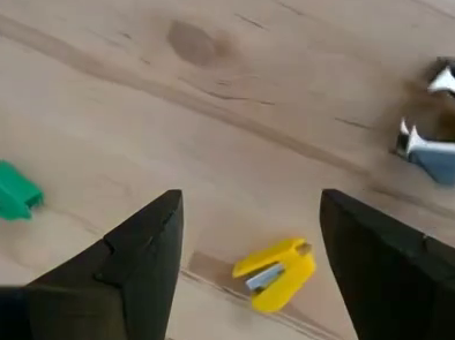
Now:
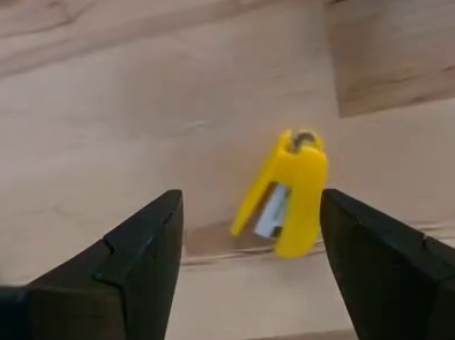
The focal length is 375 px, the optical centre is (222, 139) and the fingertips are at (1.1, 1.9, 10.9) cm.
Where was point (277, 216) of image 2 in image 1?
[265, 281]
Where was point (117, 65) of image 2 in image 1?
[232, 137]
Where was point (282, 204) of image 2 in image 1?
[273, 276]
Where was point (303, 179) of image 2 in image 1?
[295, 270]
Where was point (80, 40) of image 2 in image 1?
[221, 111]
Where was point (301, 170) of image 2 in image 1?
[297, 265]
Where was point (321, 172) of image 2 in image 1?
[307, 273]
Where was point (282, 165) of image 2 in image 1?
[288, 255]
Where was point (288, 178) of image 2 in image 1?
[287, 264]
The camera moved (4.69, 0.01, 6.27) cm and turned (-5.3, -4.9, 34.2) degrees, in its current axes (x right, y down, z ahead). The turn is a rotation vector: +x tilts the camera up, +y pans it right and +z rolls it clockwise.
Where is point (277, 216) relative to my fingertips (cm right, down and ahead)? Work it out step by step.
In image 1: (265, 281)
Lens distortion: small
With the camera's turn undone = (265, 281) rotated by (5.3, 4.9, -34.2) degrees = (357, 190)
Parallax in x = 357 - 277 = 80 px
Pixels from centre = 357 - 222 = 135 px
Depth = (focal length · move right - pixels from centre · move ahead) / parallax = (375 · 4.69 - 135 · 6.27) / 80 = (1758.75 - 846.45) / 80 = 912.3 / 80 = 11.4 cm
Right of the camera = (x - centre x) · depth / focal length = (277 - 222) · 11.4 / 375 = 1.7 cm
Down from the camera = (y - centre y) · depth / focal length = (216 - 139) · 11.4 / 375 = 2.3 cm
From the fingertips = (right, down, depth) - fingertips = (1.7, 2.3, 11.4) - (1.1, 1.9, 10.9) = (0.6, 0.4, 0.5) cm
Is that point where the fingertips would close? yes
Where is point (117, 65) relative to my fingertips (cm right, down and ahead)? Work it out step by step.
In image 1: (232, 137)
Lens distortion: small
With the camera's turn undone = (232, 137) rotated by (5.3, 4.9, -34.2) degrees = (249, 89)
Parallax in x = 249 - 117 = 132 px
Pixels from centre = 249 - 222 = 27 px
Depth = (focal length · move right - pixels from centre · move ahead) / parallax = (375 · 4.69 - 27 · 6.27) / 132 = (1758.75 - 169.29) / 132 = 1589.46 / 132 = 12.0 cm
Right of the camera = (x - centre x) · depth / focal length = (117 - 222) · 12.0 / 375 = -3.4 cm
Down from the camera = (y - centre y) · depth / focal length = (65 - 139) · 12.0 / 375 = -2.4 cm
From the fingertips = (right, down, depth) - fingertips = (-3.4, -2.4, 12.0) - (1.1, 1.9, 10.9) = (-4.5, -4.3, 1.1) cm
Is that point where the fingertips would close? no
